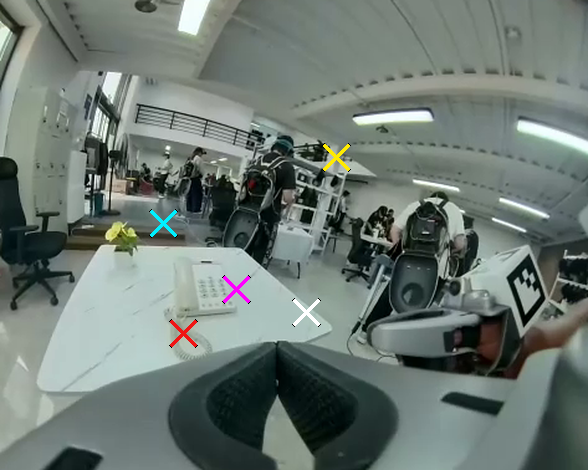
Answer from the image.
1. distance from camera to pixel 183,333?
Around 0.34 metres
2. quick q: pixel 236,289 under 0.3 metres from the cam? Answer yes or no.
No
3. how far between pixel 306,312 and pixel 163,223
Around 3.34 metres
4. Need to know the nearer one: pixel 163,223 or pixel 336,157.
Pixel 163,223
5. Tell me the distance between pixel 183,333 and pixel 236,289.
Around 0.27 metres
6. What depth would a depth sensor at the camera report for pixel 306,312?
Around 0.58 metres
